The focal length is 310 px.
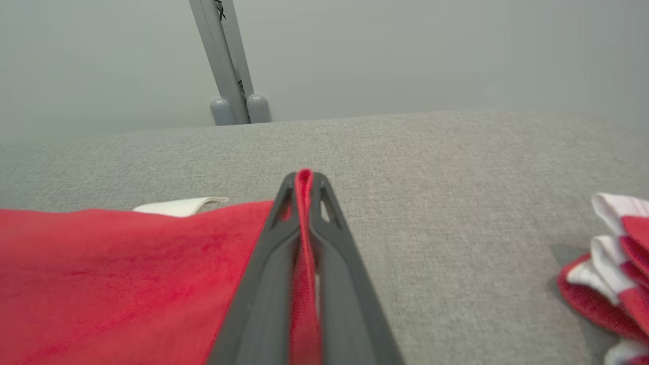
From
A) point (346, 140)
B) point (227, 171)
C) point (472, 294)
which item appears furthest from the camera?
point (346, 140)

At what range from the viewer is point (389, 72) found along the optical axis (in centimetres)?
53.4

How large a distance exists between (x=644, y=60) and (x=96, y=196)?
79.3cm

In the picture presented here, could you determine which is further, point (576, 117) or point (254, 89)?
point (254, 89)

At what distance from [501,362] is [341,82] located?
489 mm

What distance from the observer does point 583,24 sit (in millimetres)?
469

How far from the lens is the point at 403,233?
0.609 feet

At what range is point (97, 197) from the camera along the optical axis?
221mm

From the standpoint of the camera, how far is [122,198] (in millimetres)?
219

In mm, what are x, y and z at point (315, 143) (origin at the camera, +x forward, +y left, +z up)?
(262, 8, 34)

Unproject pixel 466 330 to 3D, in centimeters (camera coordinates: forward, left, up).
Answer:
(14.6, -6.5, -6.7)

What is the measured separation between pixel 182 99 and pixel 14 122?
0.398 m

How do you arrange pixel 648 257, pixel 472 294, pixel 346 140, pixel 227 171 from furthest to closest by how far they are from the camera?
pixel 346 140, pixel 227 171, pixel 472 294, pixel 648 257

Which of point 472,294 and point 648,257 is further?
point 472,294

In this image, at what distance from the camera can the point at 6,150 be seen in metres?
0.293

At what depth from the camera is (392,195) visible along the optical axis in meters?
0.209

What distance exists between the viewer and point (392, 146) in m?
0.252

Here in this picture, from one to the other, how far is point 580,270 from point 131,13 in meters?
0.617

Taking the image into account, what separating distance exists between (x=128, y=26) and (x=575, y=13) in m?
0.710

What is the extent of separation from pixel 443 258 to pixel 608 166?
6.37 inches

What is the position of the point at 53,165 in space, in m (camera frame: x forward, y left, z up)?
(0.263, 0.249, 0.015)

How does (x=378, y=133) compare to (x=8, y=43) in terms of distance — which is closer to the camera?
(x=378, y=133)

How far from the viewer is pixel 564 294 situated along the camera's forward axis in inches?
5.96
